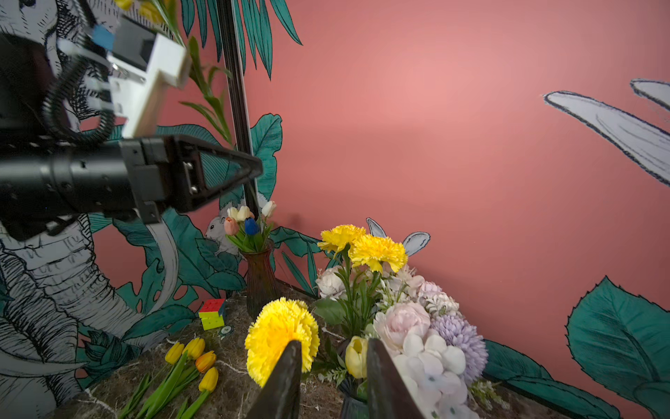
Using top-left origin pixel coordinates, which of the yellow tulip near [357, 350] or the frilly yellow carnation near [343, 234] has the maximum vertical coordinate?
[a] the yellow tulip [b] the frilly yellow carnation

a

Moving your eyes upward from the bottom of the picture, which do you hit first: the frilly yellow carnation near [343, 234] or the yellow tulip near [357, 350]?
[a] the yellow tulip [b] the frilly yellow carnation

a

